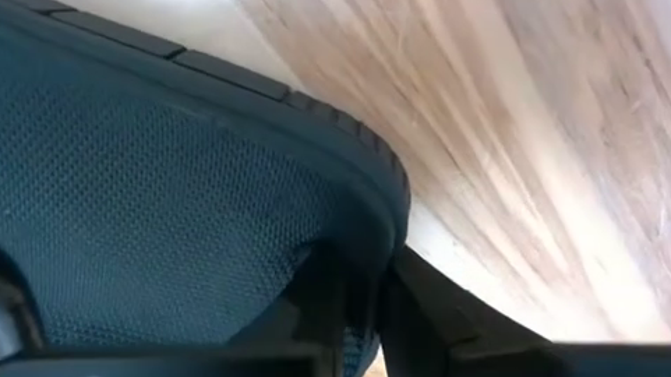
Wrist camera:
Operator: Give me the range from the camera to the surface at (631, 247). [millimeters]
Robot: Around 112 millimeters.
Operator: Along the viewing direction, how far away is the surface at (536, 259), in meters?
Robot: I'd estimate 0.11 meters.
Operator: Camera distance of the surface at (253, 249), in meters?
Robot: It's roughly 0.11 meters from the lens.
